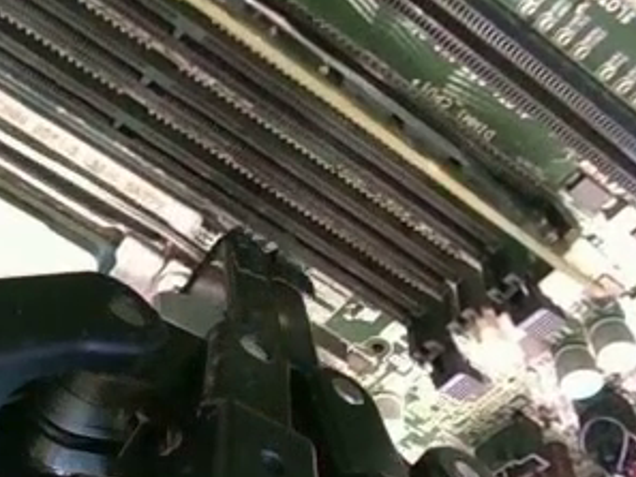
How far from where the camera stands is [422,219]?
0.162 m

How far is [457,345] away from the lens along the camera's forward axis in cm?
16.5

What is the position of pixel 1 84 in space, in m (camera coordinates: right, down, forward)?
(-0.057, -0.028, 0.151)

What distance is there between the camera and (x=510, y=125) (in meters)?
0.157

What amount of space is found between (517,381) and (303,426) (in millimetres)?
87

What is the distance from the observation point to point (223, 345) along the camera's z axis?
0.374 ft

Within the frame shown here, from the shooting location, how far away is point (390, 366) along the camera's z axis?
0.188m

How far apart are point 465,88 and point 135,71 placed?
56 mm

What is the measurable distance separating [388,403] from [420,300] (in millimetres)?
32

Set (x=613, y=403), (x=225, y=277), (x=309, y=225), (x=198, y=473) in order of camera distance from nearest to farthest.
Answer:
(x=198, y=473), (x=225, y=277), (x=309, y=225), (x=613, y=403)

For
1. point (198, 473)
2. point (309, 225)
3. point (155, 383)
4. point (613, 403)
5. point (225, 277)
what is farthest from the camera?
point (613, 403)

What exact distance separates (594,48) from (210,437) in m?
0.096

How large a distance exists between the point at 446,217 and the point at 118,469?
0.083 meters

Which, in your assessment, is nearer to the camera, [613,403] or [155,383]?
[155,383]

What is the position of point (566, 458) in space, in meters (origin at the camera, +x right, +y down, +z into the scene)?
(0.055, 0.050, 0.195)

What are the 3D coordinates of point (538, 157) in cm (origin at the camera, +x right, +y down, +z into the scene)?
(3.8, -1.4, 16.0)

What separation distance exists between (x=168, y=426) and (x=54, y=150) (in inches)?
2.77

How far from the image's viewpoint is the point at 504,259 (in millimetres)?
161

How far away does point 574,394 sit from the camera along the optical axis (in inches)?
7.12

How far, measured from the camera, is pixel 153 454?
10.6cm

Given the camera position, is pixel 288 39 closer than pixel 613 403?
Yes

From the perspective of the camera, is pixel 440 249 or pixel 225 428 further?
pixel 440 249

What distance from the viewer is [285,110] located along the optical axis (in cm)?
15.1
